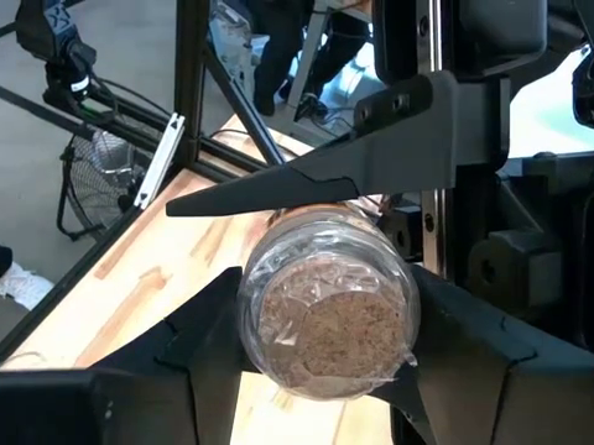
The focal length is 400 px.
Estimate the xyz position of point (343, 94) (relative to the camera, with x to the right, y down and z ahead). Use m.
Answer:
(0.238, -0.659, 2.081)

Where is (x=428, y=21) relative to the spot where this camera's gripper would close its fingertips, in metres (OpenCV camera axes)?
(0.031, -0.078, 0.011)

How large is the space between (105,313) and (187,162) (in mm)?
281

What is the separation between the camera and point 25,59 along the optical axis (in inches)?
80.42

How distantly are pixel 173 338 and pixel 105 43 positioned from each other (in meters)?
2.646

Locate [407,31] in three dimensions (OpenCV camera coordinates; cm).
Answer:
(4.0, -6.9, 14.5)

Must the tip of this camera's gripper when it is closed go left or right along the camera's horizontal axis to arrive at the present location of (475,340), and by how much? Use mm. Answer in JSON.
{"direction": "right", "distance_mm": 21}

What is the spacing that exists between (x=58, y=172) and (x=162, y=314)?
4.727 ft

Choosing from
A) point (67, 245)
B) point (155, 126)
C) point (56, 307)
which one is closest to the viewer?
point (56, 307)

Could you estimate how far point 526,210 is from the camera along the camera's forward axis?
112mm

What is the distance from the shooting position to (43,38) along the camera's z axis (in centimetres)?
57.5

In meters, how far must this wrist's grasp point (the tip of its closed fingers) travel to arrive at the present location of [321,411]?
0.437

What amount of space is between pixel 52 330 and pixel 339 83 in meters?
1.889

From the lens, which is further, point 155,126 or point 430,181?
point 155,126

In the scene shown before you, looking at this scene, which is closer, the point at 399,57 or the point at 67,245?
the point at 399,57

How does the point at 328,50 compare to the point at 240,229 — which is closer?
the point at 240,229

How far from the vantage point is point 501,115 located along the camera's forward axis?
0.352 ft

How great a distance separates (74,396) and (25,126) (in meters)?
2.155

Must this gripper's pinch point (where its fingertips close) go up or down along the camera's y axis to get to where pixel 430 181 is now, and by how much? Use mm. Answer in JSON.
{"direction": "up", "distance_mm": 29}

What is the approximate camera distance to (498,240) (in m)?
0.111

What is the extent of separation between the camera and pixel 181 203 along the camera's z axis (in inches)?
4.32

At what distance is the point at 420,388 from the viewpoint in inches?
3.56

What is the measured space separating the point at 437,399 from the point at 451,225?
60mm

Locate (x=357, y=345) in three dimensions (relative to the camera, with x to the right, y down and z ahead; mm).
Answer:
(12, 25, 81)

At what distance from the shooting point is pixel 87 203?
1392 mm

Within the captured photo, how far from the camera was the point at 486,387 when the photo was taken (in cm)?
6.5

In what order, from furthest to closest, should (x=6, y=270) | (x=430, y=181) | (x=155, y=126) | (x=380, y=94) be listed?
(x=6, y=270)
(x=155, y=126)
(x=380, y=94)
(x=430, y=181)
